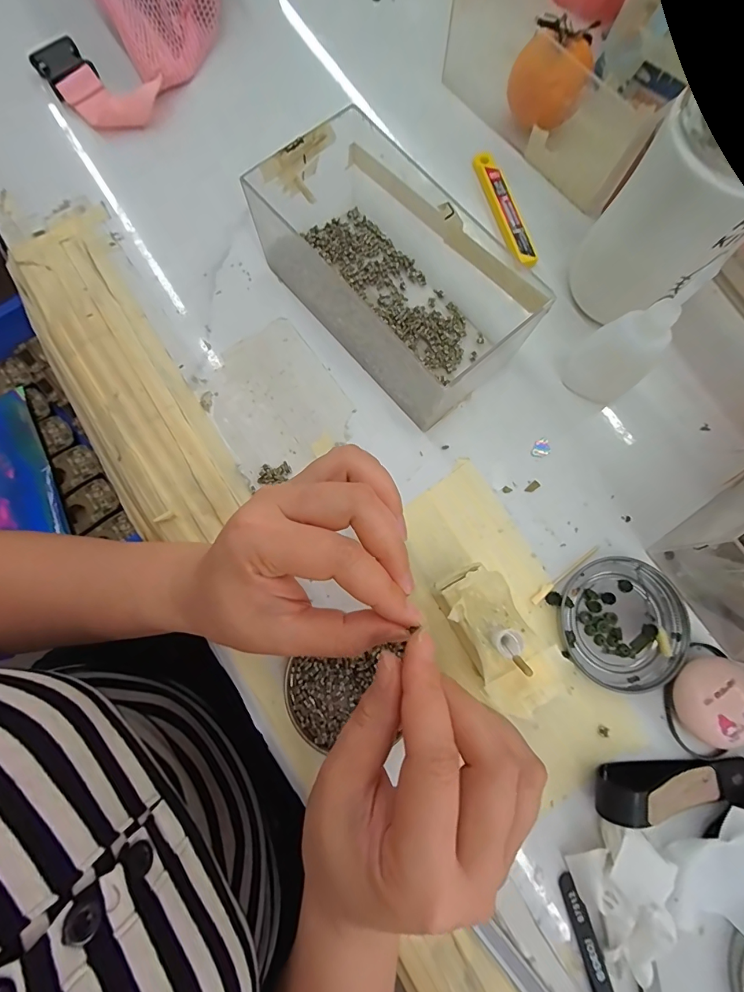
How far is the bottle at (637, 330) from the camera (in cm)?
26.0
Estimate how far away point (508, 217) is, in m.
0.33
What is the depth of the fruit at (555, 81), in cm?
32.6
